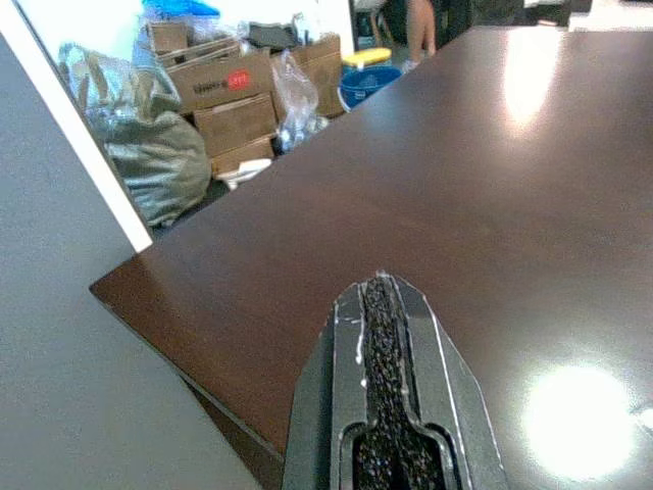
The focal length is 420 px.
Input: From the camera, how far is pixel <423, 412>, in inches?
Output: ~2.6 in.
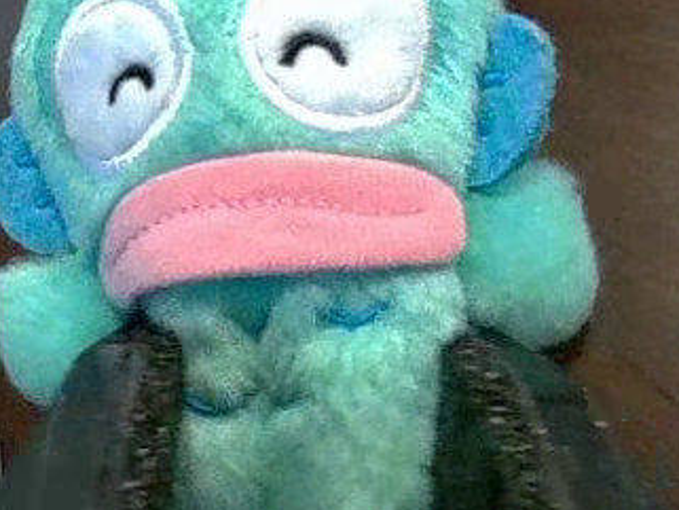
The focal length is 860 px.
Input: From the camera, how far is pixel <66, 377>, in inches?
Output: ~3.5 in.
